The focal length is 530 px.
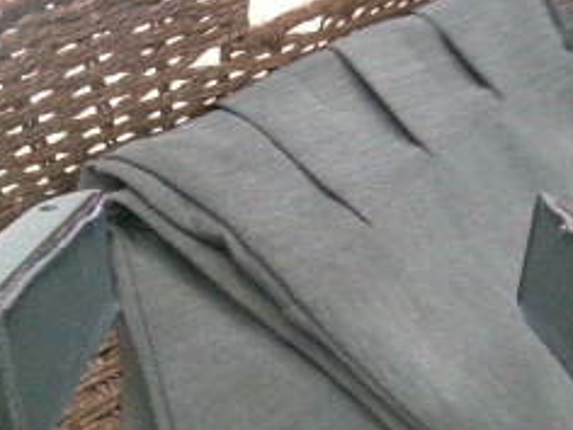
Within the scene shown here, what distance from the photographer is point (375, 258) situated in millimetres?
191

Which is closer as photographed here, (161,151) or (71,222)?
(71,222)

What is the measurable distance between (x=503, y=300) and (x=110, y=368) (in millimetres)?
158

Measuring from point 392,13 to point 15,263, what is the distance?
24.8 centimetres

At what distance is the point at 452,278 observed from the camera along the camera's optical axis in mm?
193

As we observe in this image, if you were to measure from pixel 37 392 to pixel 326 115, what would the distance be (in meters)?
0.176

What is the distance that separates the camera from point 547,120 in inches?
9.41

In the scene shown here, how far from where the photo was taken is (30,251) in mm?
79

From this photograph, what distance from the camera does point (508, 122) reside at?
0.773 ft

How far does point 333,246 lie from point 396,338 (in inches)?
1.54

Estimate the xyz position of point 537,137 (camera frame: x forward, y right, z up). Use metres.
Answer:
(0.233, 0.111, 0.034)

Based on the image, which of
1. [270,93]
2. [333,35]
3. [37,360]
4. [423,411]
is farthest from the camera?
[333,35]

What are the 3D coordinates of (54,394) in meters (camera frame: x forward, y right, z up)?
(0.082, -0.037, -0.028)

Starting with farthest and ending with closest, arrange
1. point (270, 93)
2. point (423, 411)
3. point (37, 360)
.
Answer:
1. point (270, 93)
2. point (423, 411)
3. point (37, 360)

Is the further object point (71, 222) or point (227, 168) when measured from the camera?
point (227, 168)

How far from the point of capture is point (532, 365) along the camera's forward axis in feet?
0.585

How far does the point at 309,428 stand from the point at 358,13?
0.194 m

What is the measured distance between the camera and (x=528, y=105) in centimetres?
24.1

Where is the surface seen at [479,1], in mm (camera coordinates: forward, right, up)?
(272, 99, 109)

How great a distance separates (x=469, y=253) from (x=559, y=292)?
109 millimetres

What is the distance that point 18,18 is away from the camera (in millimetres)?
164

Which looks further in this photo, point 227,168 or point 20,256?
point 227,168

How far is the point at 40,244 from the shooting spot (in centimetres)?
8.2
